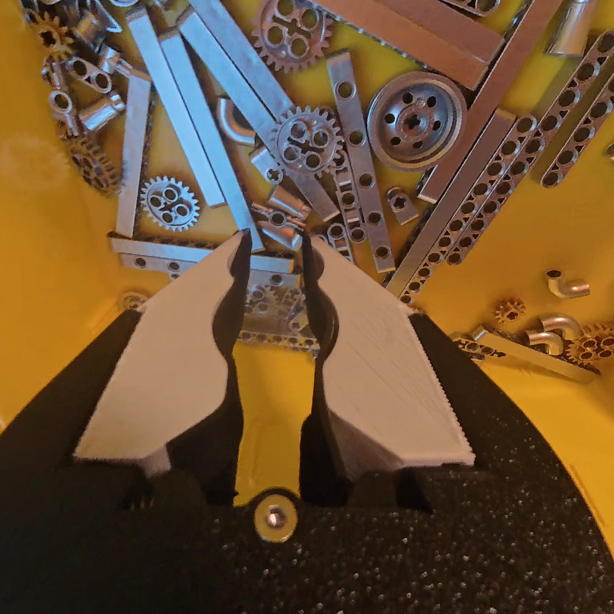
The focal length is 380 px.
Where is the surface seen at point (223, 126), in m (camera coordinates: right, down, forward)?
(-0.031, -0.067, 0.133)

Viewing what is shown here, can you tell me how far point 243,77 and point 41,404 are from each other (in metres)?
0.114

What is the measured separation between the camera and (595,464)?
18.0cm

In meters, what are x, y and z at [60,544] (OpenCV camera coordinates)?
(-0.034, 0.033, 0.053)

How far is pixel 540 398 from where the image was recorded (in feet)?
0.660

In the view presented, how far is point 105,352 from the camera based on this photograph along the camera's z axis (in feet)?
0.268

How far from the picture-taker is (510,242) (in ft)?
0.546

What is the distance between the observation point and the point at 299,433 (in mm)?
176

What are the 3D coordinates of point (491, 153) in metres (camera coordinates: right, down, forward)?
(0.065, -0.056, 0.135)

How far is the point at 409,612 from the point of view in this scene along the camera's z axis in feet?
0.156

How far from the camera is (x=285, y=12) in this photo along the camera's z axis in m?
0.114

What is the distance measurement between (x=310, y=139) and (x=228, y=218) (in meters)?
0.052

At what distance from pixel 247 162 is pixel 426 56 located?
0.071 m

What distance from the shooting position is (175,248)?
167 mm

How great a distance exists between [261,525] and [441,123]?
0.130m

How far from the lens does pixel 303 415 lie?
183mm

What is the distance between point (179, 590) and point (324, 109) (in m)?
0.132
